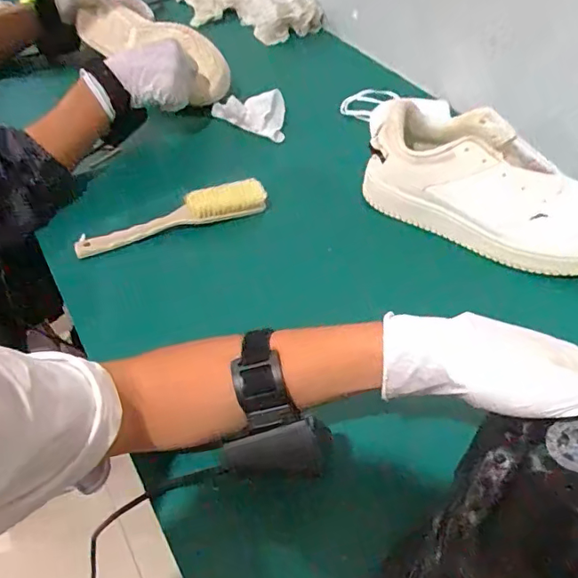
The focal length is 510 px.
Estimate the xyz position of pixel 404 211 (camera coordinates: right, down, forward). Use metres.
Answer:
(0.129, -0.087, 0.594)

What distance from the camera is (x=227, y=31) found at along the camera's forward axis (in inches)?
36.89

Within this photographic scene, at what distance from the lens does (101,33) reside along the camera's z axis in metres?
0.81

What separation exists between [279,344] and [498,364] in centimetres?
13.9

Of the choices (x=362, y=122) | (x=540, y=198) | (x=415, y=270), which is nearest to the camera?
(x=540, y=198)

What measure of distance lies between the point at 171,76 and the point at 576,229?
48.6cm

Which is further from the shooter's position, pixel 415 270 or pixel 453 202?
pixel 415 270

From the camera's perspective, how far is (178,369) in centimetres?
38.7

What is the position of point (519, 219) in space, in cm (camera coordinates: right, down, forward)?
(23.1, -6.9, 53.7)

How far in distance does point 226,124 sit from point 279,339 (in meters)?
0.48

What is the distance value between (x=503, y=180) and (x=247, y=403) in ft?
1.15

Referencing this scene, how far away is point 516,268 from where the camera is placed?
55.8cm

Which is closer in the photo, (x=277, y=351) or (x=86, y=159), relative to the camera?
(x=277, y=351)

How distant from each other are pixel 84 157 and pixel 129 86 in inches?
4.80

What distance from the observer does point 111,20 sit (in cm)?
77.5

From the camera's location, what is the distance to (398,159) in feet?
1.84

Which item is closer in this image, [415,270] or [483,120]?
[483,120]

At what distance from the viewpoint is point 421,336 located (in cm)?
33.0

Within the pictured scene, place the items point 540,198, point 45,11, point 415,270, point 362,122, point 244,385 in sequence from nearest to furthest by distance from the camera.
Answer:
point 244,385 → point 540,198 → point 415,270 → point 362,122 → point 45,11

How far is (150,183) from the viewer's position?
727 millimetres

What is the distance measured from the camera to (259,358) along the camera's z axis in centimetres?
35.5

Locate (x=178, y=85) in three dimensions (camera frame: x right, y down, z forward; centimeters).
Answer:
(-14.4, -26.2, 66.5)

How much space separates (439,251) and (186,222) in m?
0.29
